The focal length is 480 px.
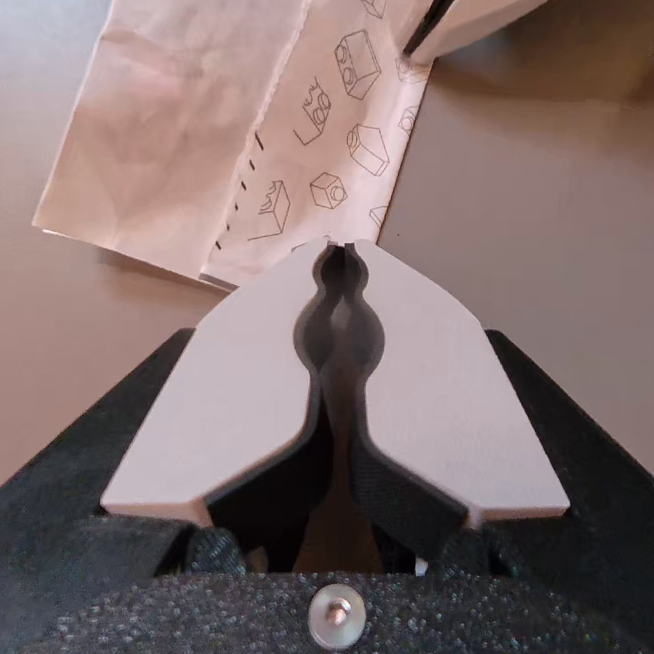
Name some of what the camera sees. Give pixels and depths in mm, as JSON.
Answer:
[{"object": "paper bag", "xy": [220, 40], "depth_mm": 117}]

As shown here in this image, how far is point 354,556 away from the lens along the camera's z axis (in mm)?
144

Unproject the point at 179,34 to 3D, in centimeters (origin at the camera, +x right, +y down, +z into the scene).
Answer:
(-3.6, -7.2, 11.2)

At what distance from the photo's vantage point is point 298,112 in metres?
0.13

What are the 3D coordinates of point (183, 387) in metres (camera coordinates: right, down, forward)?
(-0.024, 0.010, 0.083)

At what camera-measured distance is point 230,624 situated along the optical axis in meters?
0.05

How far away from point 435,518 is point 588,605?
19 millimetres

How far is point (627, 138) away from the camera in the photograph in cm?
14.9

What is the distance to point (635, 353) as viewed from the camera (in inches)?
5.86

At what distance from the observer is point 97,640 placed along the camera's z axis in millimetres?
51

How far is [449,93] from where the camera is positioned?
146mm

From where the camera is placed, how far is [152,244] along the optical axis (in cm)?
12.8
